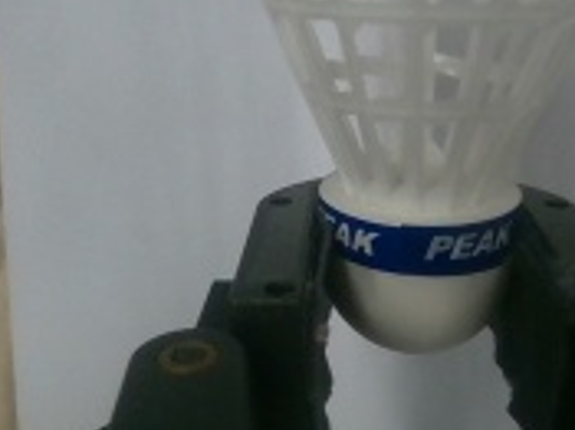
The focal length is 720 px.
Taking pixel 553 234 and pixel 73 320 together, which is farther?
pixel 73 320

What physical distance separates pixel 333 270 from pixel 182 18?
0.394ft

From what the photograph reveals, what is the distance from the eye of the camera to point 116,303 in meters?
0.184

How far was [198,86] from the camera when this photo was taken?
18.1 centimetres

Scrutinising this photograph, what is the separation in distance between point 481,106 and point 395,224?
14 millimetres

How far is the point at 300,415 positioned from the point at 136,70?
132mm

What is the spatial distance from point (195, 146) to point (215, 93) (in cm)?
1.4

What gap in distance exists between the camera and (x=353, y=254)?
0.075m

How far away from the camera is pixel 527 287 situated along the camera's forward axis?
0.077m

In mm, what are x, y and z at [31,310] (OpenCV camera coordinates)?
(-64, 24, 185)

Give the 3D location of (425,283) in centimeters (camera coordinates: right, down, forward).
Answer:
(1.4, 0.7, 7.3)

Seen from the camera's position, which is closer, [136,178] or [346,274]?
[346,274]

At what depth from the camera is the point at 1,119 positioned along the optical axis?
18.5 centimetres

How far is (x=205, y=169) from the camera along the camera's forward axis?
182 mm

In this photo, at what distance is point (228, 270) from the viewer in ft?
0.596

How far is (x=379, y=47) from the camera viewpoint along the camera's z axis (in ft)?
0.201

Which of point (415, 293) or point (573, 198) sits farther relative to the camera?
point (573, 198)

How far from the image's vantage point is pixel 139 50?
0.182 meters

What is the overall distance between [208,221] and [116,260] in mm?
25

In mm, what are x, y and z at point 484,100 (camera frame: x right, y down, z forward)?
(18, -10, 63)
